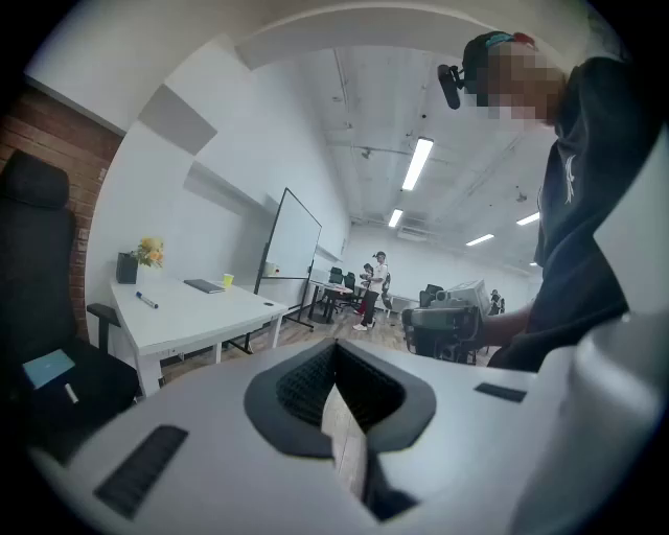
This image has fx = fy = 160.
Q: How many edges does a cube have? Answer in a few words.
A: Twelve edges
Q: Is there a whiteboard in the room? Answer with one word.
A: Yes
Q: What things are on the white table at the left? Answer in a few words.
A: Flowers in a dark pot, a marker, a dark notebook-like item, a yellow cup
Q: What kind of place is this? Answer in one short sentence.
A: It is an office-like room with white walls and ceiling lights.
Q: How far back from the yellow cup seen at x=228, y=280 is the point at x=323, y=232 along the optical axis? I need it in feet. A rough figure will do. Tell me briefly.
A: Just about 7 feet.
